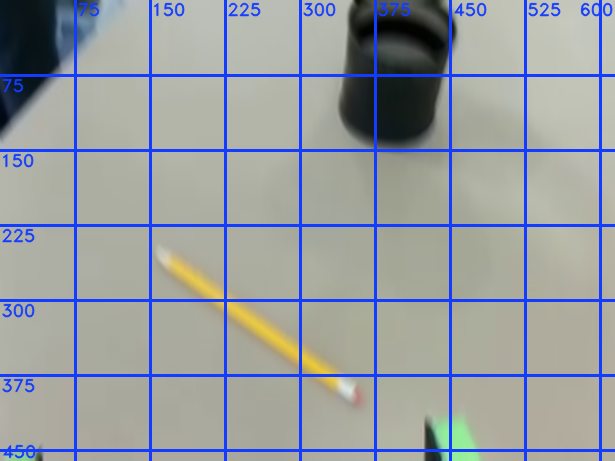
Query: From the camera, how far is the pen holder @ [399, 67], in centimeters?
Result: 47.5
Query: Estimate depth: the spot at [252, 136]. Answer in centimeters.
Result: 55.9
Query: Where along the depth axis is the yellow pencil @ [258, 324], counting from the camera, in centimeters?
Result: 47.2
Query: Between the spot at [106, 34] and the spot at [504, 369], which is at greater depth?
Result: spot at [106, 34]
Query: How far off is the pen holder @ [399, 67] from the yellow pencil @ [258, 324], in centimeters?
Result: 20.8
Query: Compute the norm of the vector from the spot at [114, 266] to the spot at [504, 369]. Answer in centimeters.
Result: 29.7
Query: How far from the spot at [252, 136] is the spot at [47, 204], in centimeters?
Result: 17.7
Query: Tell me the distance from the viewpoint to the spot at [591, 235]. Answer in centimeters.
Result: 52.2
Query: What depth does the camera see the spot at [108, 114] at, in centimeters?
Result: 56.8
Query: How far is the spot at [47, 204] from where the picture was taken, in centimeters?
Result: 52.2
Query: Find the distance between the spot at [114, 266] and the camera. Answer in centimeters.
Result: 49.6
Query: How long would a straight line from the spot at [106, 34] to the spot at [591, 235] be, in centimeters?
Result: 47.2
